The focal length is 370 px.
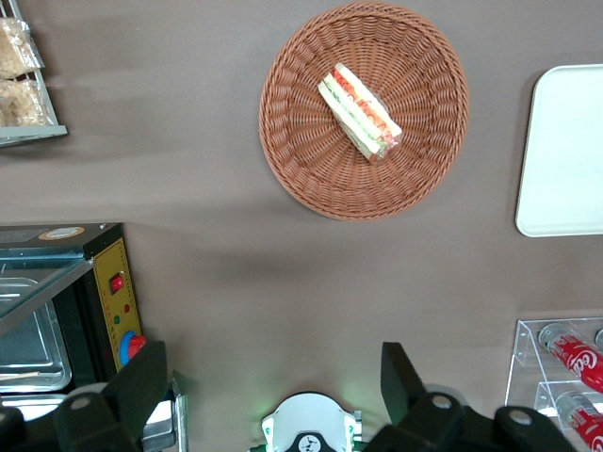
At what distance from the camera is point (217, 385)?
715mm

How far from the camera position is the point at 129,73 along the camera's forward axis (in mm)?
544

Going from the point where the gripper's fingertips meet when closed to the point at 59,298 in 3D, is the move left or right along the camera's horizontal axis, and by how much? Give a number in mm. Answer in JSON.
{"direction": "left", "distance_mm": 320}

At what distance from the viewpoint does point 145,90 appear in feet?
1.810

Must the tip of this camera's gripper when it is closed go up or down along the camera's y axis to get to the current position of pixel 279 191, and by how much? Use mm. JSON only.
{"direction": "up", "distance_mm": 117}

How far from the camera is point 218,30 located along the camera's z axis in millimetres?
528

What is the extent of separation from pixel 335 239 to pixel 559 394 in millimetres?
551

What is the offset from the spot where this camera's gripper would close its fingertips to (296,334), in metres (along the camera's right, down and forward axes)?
(-0.002, 0.141, 0.518)

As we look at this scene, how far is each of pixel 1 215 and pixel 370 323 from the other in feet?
2.178

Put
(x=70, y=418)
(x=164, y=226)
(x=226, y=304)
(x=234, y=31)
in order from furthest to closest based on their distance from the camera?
(x=226, y=304), (x=164, y=226), (x=234, y=31), (x=70, y=418)

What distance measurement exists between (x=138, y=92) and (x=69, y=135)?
0.134m

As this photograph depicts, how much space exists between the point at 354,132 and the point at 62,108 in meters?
0.449

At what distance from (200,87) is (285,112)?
0.136 metres

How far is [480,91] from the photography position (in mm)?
554

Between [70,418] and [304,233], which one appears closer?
[70,418]

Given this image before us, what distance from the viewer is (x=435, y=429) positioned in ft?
0.301

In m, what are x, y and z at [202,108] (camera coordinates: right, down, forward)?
(-0.157, -0.188, 0.560)

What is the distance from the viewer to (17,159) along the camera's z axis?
22.92 inches

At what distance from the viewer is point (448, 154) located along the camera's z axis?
537 mm

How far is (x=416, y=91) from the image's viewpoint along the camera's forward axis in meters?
0.543

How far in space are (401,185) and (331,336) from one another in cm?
30.8

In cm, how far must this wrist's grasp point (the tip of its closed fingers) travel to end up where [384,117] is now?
37.5

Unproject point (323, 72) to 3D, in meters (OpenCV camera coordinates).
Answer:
(0.029, -0.233, 0.537)

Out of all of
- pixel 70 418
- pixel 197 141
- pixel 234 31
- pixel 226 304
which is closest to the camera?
pixel 70 418

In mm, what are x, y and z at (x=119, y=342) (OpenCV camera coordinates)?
(-300, 181, 589)

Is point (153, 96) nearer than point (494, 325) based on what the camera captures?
Yes
